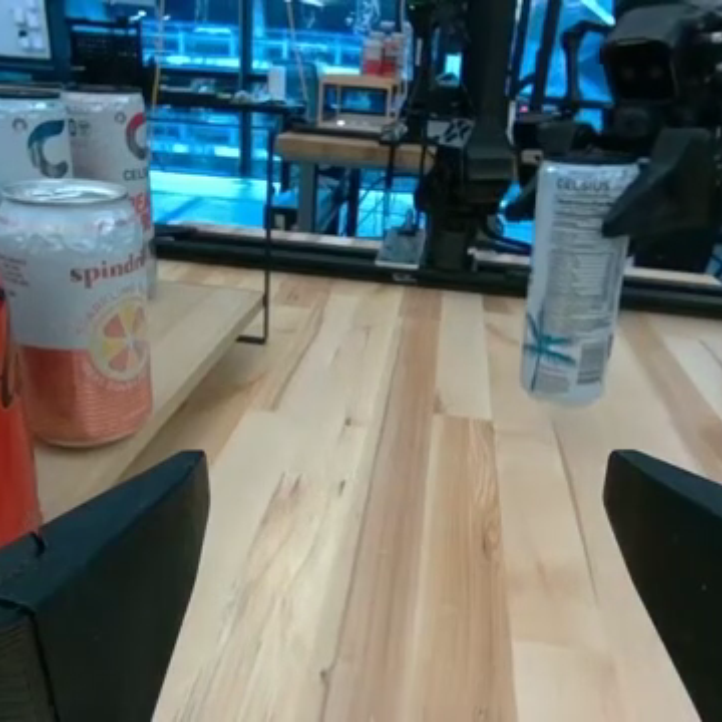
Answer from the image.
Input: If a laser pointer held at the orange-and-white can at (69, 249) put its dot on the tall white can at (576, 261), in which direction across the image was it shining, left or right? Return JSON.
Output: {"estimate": "right"}
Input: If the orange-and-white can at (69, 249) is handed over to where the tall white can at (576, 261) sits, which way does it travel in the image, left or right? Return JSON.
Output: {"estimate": "right"}
